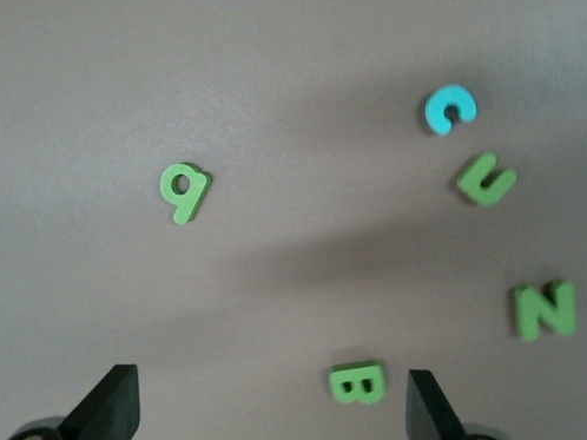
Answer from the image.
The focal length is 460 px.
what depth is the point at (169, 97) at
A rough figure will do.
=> about 25cm
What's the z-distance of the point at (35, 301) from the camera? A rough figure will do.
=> about 28cm
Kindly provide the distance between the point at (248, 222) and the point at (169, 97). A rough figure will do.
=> about 8cm
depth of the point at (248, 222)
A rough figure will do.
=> about 27cm
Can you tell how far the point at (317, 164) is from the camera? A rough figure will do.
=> about 26cm
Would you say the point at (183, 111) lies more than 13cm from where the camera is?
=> yes
